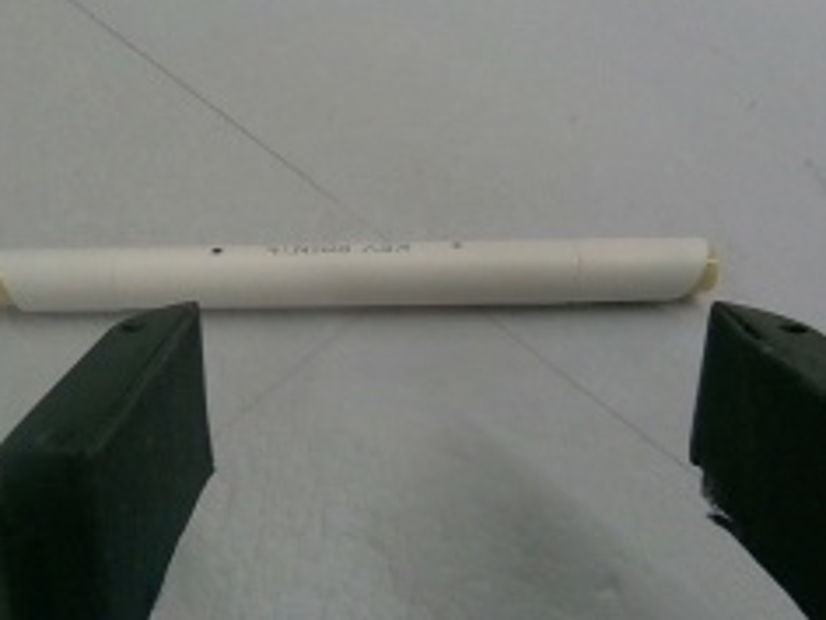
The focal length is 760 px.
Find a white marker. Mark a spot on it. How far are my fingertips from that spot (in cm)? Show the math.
Where the fingertips would meet: pixel (443, 369), depth ≈ 11.2 cm
White marker: pixel (344, 271), depth ≈ 15.1 cm
Ahead = object depth - fingertip depth = 15.1 - 11.2 = 3.9 cm
Right of the fingertips ≈ -1.6 cm
Down from the fingertips ≈ -1.7 cm
Distance = √(ahead² + right² + down²) = √(3.9² + (-1.6)² + (-1.7)²) = 4.5 cm
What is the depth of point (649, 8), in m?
0.22
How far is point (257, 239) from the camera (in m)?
0.17
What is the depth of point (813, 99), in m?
0.20
